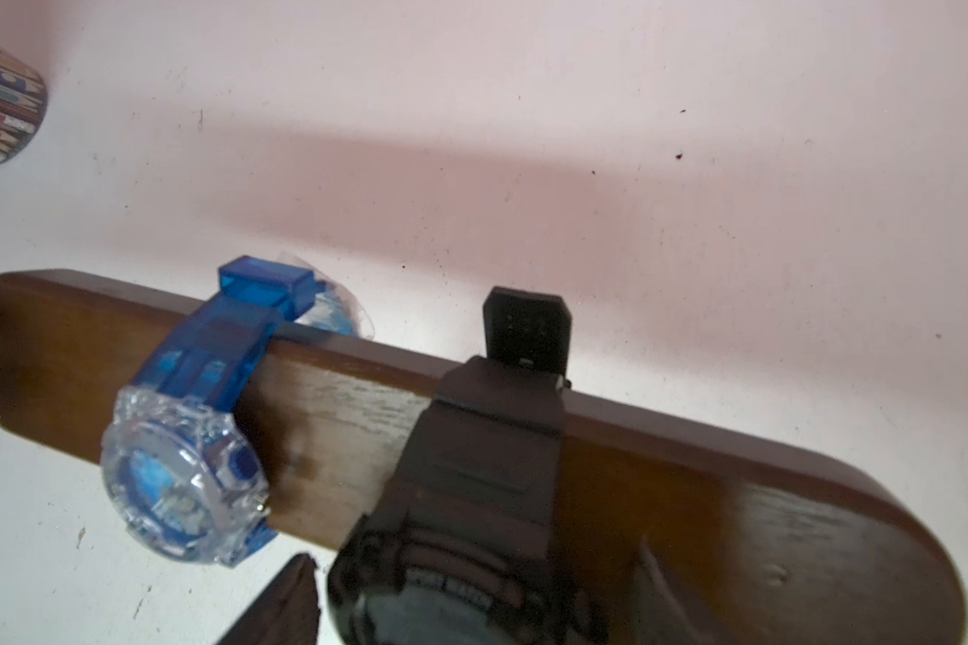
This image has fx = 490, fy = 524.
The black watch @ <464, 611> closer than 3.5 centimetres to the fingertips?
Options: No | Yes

Yes

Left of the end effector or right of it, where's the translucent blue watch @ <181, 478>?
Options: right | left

left

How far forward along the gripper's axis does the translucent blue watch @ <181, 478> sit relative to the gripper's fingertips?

0.013 metres.

